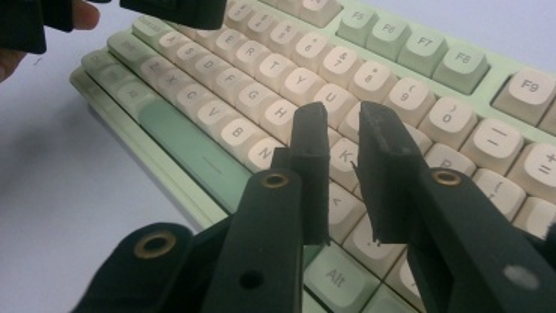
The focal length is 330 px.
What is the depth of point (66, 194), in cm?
17.9
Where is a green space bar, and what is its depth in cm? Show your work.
Pixel: (202, 158)
Edge pixels: (181, 167), (209, 139)
Span in pixels = √((209 - 181)² + (167 - 139)²) = 40 px
Real span ≈ 1.7 cm
Depth = focal length × real span / span in pixels = 330 × 1.7 / 40 = 14.0 cm
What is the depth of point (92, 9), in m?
0.152
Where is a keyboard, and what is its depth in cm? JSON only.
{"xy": [196, 92], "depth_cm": 16.6}
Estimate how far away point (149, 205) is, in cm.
16.8
